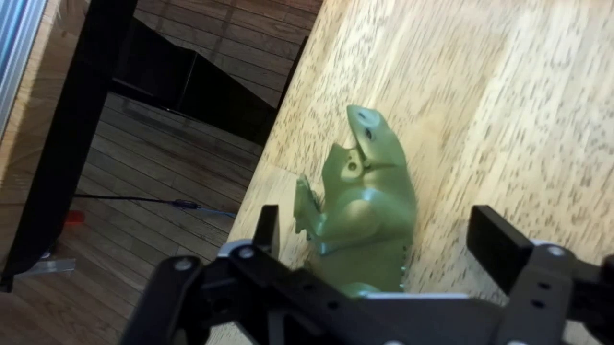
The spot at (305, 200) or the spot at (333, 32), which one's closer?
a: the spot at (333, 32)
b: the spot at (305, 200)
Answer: b
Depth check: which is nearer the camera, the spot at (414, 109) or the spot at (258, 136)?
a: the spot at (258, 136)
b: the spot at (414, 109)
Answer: b
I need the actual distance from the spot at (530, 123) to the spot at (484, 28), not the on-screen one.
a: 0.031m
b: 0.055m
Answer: b
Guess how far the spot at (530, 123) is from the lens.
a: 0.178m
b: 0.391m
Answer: a
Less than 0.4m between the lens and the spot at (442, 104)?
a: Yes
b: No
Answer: a
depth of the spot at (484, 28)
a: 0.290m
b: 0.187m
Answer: b
